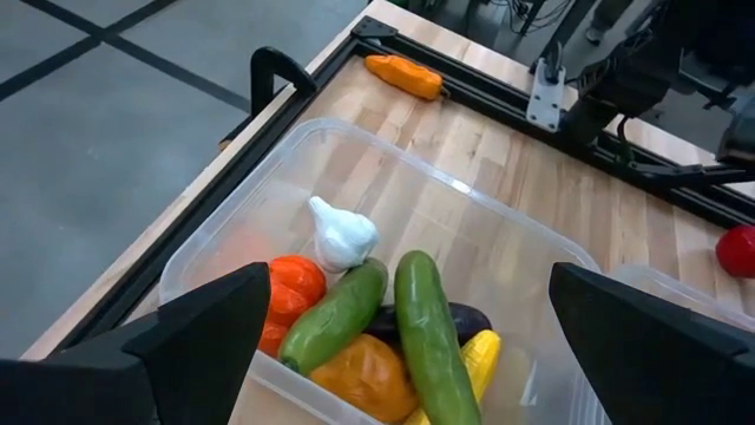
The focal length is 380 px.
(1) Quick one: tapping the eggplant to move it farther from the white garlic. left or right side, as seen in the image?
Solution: left
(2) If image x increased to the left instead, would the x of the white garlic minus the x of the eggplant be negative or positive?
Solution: positive
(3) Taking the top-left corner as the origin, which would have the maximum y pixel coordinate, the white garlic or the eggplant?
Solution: the eggplant
